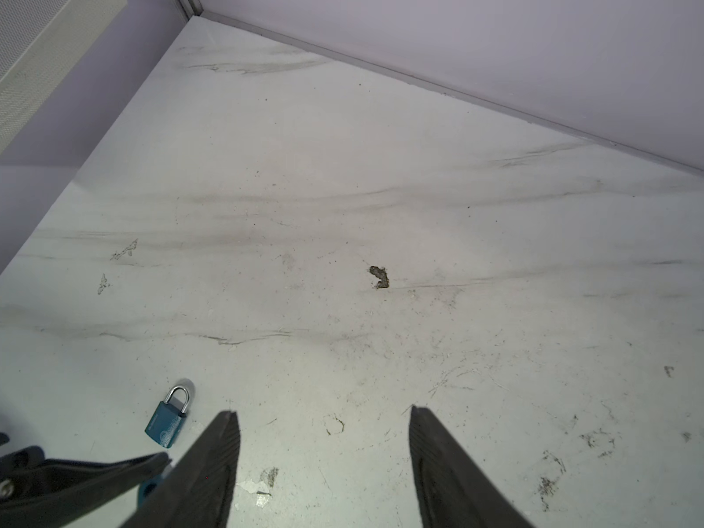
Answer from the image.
i need the depth for point (329, 481)
Give it in metres. No need to be exact. Answer in JSON. -> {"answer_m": 0.32}
i need the depth for point (252, 328)
Give it in metres. No need to be exact. Answer in JSON. -> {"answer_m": 0.37}
i need the depth for point (604, 245)
Give it in metres. No need to be exact. Answer in JSON. -> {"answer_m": 0.38}
i need the depth for point (16, 399)
Give it in metres. No need to be exact. Answer in JSON. -> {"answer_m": 0.36}
